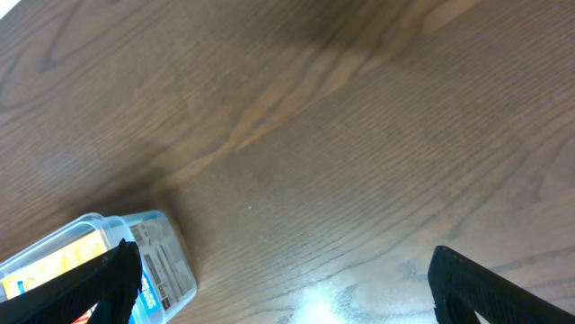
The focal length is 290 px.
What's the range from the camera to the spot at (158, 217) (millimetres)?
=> 331 millimetres
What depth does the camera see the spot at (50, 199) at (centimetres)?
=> 39.4 centimetres
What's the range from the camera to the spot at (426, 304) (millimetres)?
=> 277 millimetres
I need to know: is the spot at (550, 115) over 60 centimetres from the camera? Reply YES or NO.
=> NO
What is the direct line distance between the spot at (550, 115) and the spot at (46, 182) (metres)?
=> 0.581 metres
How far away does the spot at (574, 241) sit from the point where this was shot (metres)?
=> 0.247 metres
